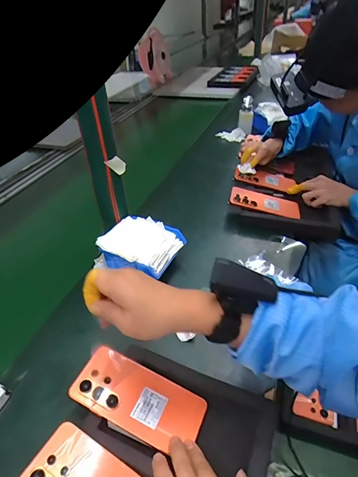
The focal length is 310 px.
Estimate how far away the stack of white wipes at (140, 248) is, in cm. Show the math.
Opposite edges: (95, 243), (186, 243)
Real size across the line of sight ≈ 18.1 cm
Size in pixels = 186 - 95 = 91 px
Distance from the camera = focal length * real size / size in pixels = 310 * 18.1 / 91 = 61.7 cm
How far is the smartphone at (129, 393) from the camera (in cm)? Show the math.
Opposite edges: (81, 372), (198, 434)
Real size across the line of sight ≈ 17.2 cm
Size in pixels = sqrt((198 - 81)^2 + (434 - 372)^2) = 132 px
Distance from the camera = focal length * real size / size in pixels = 310 * 17.2 / 132 = 40.4 cm
